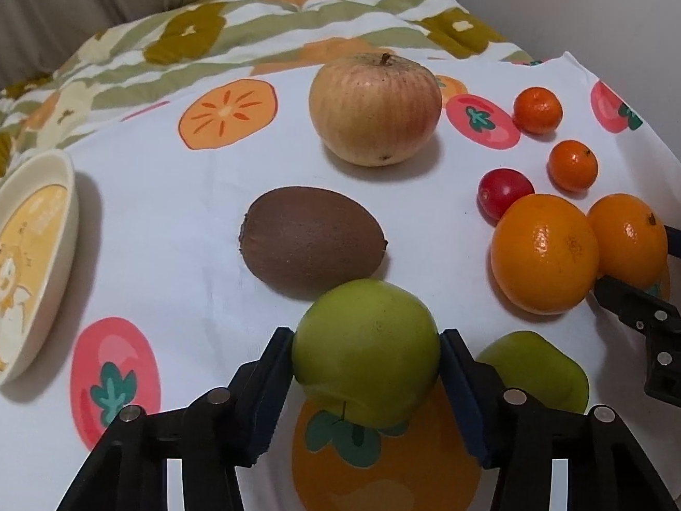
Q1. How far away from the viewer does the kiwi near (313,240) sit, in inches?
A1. Maybe 5.0 in.

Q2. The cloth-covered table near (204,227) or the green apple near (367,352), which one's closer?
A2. That's the green apple.

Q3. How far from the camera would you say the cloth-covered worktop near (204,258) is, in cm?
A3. About 15.5 cm from the camera.

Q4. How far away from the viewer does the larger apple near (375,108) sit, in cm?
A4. 13.7 cm or so.

